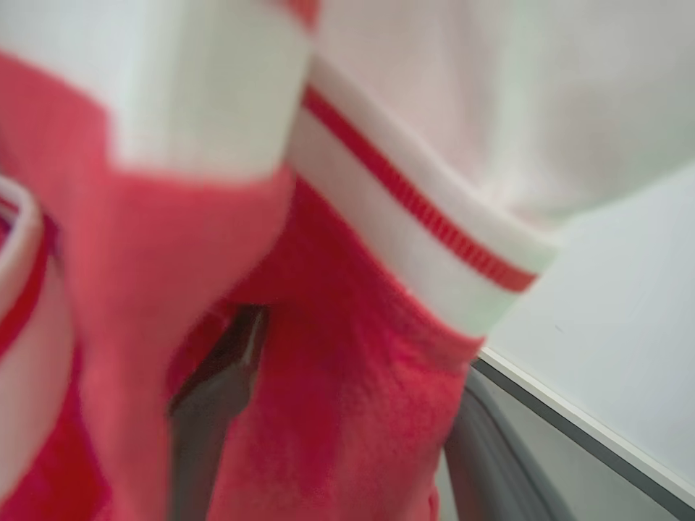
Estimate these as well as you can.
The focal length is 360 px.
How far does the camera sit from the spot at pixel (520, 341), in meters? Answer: Estimated at 0.647 meters.
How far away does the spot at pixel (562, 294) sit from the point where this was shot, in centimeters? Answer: 53.9 centimeters from the camera.
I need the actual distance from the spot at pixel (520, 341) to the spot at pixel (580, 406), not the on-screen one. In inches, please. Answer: Just about 5.6 inches.
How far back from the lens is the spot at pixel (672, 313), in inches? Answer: Its depth is about 16.7 inches.
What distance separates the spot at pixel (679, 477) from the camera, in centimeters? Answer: Its depth is about 46.9 centimeters.
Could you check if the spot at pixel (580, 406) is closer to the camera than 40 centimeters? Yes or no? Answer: no
